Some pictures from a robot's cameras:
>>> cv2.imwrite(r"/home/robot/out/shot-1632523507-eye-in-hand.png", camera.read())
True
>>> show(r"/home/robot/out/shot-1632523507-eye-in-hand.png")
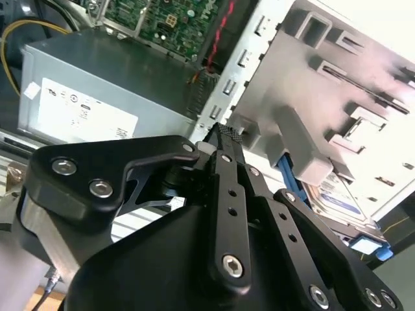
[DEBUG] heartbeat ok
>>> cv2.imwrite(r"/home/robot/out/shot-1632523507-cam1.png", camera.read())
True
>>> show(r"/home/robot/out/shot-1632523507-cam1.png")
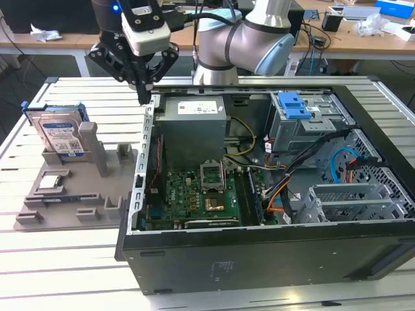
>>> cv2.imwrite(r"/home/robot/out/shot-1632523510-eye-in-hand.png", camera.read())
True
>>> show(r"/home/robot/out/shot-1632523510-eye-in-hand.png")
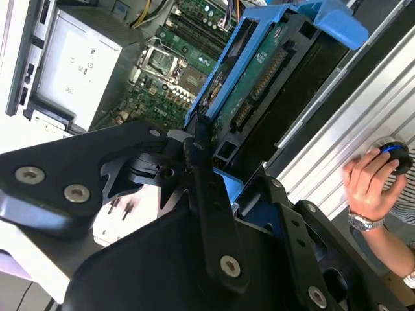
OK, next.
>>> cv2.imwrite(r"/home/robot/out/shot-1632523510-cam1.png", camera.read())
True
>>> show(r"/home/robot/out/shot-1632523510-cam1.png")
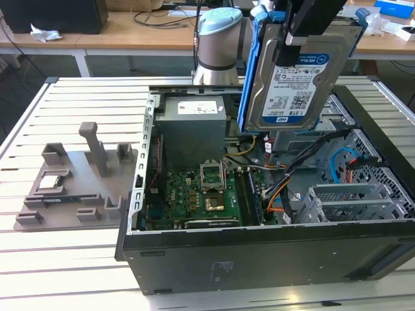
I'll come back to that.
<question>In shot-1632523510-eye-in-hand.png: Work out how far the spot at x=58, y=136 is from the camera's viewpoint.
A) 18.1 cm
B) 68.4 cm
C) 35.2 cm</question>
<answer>C)</answer>
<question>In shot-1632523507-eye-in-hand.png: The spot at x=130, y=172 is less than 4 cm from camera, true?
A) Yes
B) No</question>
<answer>B)</answer>
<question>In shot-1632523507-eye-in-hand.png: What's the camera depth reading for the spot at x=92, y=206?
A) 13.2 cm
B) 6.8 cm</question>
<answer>B)</answer>
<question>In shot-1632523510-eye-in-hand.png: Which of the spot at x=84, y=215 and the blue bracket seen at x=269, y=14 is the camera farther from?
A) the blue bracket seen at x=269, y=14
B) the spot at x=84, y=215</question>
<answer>A)</answer>
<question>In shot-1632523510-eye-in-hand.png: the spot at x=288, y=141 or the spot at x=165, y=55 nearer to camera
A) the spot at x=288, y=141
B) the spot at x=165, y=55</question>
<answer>A)</answer>
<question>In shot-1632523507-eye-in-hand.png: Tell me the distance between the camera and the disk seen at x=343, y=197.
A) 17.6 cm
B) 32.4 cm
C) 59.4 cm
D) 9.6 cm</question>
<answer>B)</answer>
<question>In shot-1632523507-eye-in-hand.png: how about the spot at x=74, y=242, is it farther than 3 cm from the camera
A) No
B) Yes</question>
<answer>B)</answer>
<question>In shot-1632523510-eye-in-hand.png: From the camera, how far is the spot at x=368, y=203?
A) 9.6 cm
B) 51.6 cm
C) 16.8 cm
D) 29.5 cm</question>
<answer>B)</answer>
